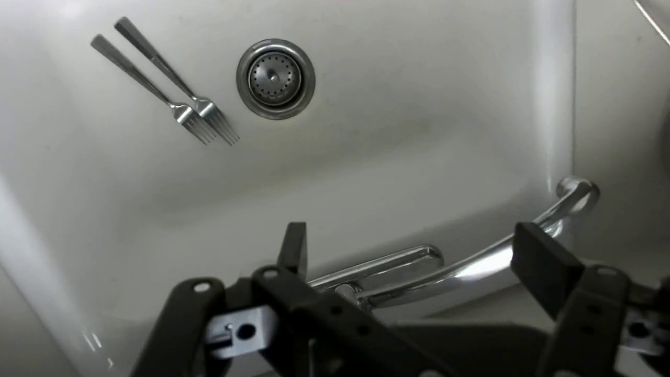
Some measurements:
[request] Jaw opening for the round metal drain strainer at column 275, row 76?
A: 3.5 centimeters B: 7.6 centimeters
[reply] B
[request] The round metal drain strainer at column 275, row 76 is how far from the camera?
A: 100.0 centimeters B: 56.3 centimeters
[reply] B
